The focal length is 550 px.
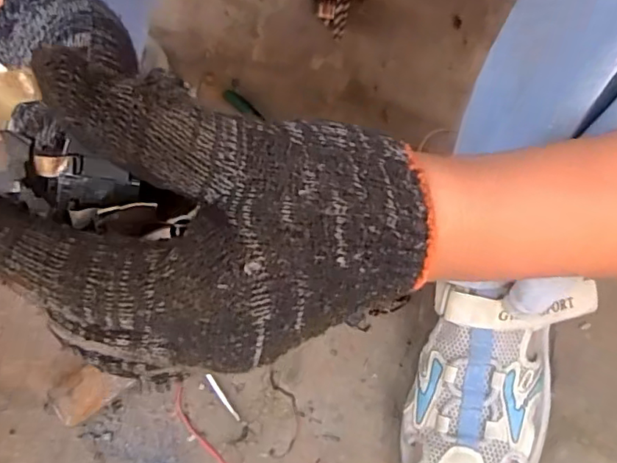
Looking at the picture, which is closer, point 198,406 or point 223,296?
point 223,296

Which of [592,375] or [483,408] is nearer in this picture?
[483,408]

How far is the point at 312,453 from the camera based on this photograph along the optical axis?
0.458 m

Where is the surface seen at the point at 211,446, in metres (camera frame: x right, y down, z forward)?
(-0.082, 0.180, 0.453)

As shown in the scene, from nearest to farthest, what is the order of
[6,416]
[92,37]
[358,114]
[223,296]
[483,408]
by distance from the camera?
[223,296], [92,37], [483,408], [6,416], [358,114]

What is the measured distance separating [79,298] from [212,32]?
0.511m

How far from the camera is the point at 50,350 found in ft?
1.530

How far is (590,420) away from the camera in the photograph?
0.474 metres

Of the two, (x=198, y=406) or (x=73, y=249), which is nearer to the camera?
(x=73, y=249)

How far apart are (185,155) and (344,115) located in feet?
1.414

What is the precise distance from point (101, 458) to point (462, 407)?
294 mm

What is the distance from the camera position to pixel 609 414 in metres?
0.476

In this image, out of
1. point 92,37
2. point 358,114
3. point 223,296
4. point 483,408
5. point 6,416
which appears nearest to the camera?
point 223,296

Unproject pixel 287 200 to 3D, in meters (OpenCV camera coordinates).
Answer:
(-0.006, -0.008, 0.151)

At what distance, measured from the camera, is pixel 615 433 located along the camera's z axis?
0.470 meters

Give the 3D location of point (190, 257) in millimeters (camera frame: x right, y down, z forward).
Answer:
(-30, 7, 139)

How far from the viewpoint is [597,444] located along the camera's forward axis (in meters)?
0.466

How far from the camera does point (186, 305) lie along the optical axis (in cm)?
13.8

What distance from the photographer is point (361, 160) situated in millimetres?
164

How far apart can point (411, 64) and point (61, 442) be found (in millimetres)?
493

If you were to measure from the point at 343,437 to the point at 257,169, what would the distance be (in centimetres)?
36.7

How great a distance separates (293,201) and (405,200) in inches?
1.41

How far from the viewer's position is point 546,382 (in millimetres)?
434
